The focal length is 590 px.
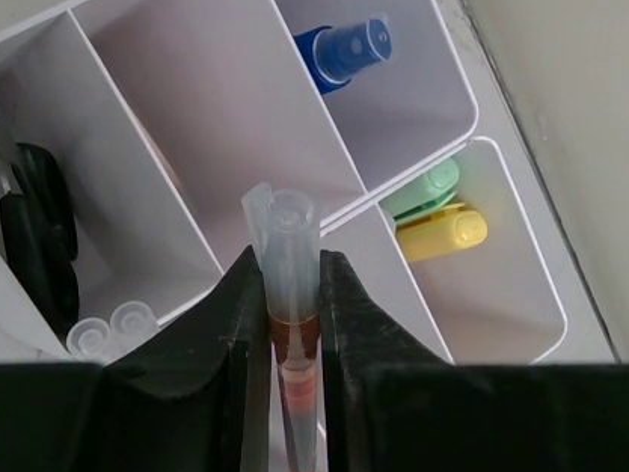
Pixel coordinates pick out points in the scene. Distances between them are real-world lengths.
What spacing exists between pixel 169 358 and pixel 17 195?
0.120 m

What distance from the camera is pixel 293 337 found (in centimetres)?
12.5

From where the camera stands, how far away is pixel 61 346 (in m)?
0.180

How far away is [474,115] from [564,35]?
29.2 cm

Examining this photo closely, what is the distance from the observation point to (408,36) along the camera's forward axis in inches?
8.18

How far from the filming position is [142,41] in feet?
0.755

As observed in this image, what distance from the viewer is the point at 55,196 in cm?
21.4

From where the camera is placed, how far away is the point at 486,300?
0.259 m

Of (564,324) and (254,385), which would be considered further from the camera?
(564,324)

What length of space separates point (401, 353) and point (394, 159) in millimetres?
137

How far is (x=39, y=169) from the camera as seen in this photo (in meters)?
0.197

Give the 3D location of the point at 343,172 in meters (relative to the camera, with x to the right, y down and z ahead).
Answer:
(0.010, -0.022, 0.200)

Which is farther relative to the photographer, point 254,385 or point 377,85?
point 377,85

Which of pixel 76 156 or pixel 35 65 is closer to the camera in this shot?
pixel 35 65

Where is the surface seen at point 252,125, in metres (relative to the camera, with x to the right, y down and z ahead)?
(-0.023, -0.041, 0.216)

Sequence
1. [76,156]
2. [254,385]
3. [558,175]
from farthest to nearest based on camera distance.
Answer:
[558,175] > [76,156] > [254,385]

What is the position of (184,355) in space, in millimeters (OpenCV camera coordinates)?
(-18, 16, 83)

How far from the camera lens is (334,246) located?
0.227 m

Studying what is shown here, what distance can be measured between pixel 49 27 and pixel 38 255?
0.223 feet

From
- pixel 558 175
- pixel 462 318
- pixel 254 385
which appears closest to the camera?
pixel 254 385

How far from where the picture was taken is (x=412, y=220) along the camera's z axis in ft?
0.784

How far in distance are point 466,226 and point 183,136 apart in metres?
0.124

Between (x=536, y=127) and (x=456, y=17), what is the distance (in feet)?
0.435
